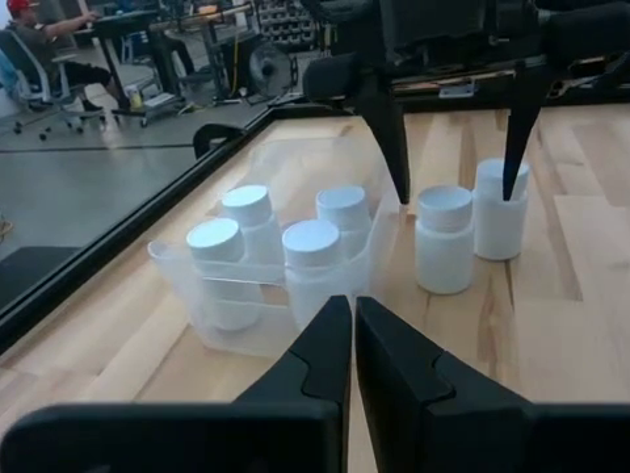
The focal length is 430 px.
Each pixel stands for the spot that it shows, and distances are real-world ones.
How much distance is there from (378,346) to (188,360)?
0.225 metres

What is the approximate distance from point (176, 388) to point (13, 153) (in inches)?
142.62

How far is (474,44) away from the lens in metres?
0.247

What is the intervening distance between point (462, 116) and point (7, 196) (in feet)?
8.754

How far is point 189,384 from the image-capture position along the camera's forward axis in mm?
257

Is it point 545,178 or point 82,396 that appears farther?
point 545,178

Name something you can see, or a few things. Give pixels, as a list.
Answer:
- clear basket (234, 315)

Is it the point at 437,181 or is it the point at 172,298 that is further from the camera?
the point at 437,181

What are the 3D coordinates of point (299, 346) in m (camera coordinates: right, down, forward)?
(-0.003, 0.020, 0.077)

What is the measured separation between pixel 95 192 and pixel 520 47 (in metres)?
2.448

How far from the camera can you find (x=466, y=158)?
48.9 centimetres

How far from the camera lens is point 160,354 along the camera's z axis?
28.2 cm

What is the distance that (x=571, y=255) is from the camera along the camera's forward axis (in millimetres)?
317

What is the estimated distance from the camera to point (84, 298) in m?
0.346

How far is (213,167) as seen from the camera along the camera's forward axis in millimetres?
557

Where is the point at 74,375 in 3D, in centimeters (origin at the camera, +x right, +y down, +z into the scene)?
(-15.8, 9.1, 27.5)

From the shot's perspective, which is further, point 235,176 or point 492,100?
point 492,100

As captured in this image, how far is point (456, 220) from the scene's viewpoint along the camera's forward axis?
27.1cm
